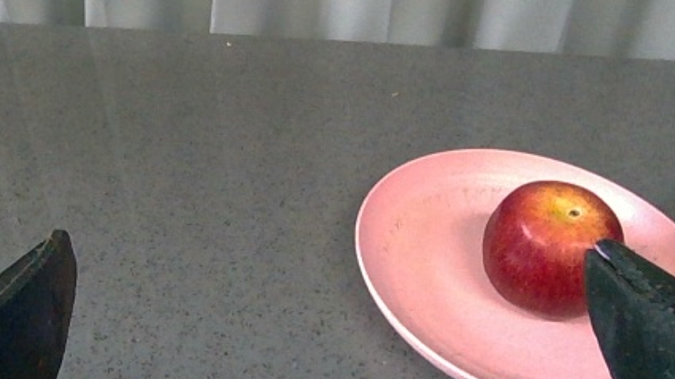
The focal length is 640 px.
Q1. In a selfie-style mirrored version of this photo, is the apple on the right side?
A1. No

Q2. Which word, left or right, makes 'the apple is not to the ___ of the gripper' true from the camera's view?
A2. Left

